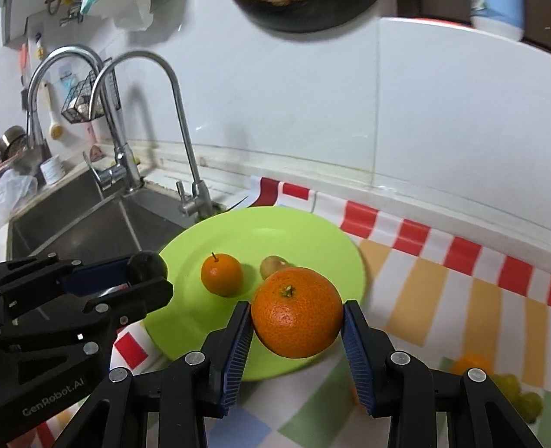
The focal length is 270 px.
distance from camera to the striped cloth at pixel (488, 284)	0.214m
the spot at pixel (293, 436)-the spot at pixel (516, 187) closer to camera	The spot at pixel (293, 436)
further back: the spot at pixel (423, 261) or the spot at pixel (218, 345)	The spot at pixel (423, 261)
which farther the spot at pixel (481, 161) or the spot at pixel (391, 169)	The spot at pixel (391, 169)
